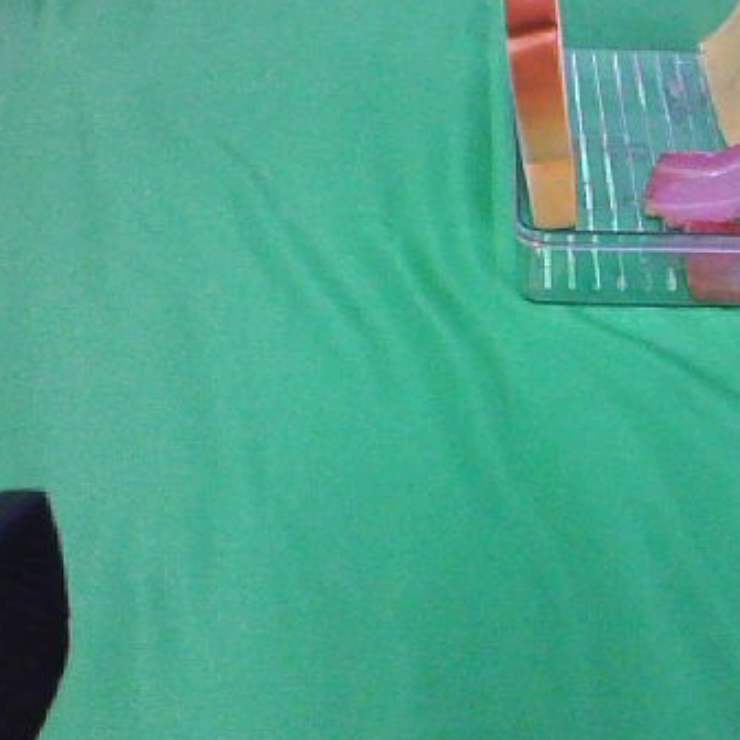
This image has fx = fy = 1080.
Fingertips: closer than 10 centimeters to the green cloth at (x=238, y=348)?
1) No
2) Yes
1)

